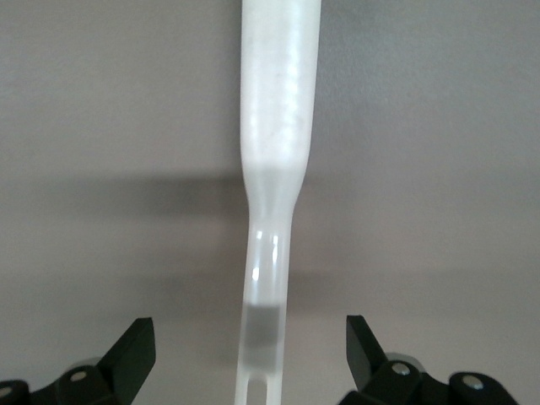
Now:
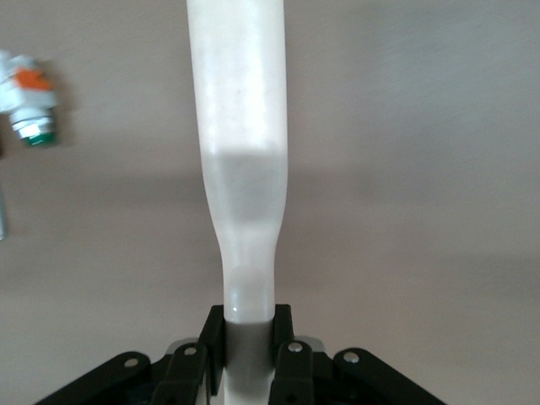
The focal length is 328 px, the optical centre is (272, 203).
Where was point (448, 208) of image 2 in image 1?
[102, 171]
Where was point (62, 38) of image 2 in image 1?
out of view
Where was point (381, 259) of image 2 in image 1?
[39, 235]
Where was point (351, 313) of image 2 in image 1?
[16, 304]
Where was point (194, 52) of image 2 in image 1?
moved
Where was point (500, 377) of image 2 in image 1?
[189, 367]
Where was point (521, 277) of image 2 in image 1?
[192, 251]
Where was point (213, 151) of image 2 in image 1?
moved
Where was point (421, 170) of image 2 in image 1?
[65, 124]
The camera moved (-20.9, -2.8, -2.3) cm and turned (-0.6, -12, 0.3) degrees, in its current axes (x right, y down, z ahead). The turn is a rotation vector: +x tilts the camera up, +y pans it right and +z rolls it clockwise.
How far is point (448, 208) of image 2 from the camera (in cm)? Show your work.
In image 1: (102, 171)
Lens distortion: small
Without the rotation = (102, 171) rotated by (0.6, 12, -0.3) degrees = (181, 171)
Parallax in x = 181 − 448 = -267 px
Pixels from centre = 181 − 272 = -91 px
Depth = (focal length × move right − pixels from centre × move ahead) / parallax = (328 × (-20.9) − (-91) × (-2.3)) / (-267) = (-6855.2 − 209.3) / (-267) = -7064.5 / (-267) = 26.5 cm
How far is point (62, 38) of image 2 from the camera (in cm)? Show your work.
In image 1: out of view, so can't triangulate
Depth ≈ 30.0 cm
